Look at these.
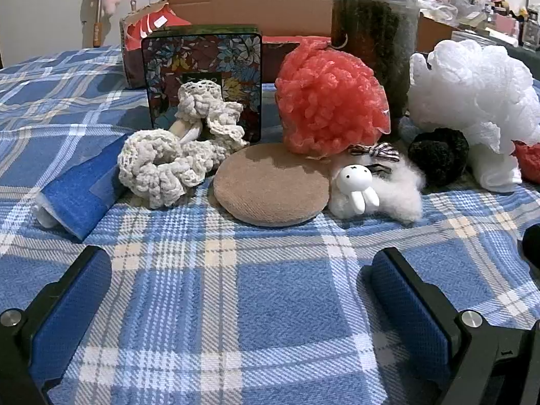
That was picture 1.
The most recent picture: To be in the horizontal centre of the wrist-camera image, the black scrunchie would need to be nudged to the left.
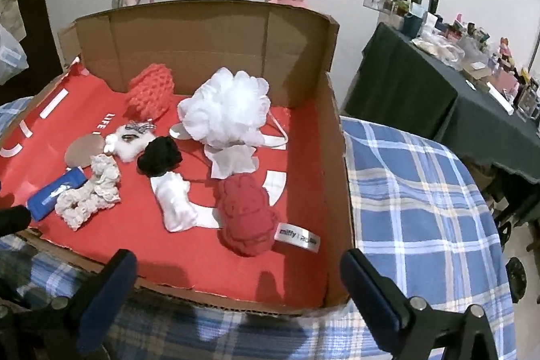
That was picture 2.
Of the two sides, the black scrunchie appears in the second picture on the left.
